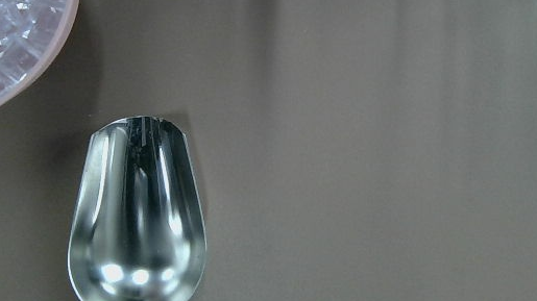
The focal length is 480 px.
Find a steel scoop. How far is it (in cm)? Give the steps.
Location: (138, 221)
Endpoints: (70, 235), (205, 235)
Size in pixels = 205 - 70 = 135 px
Actual size ≈ 9.6 cm
Depth = focal length × actual size / size in pixels = 480 × 9.6 / 135 = 34.1 cm
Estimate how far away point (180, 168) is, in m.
0.367
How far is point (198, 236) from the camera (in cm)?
35.8
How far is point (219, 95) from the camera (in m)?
0.384
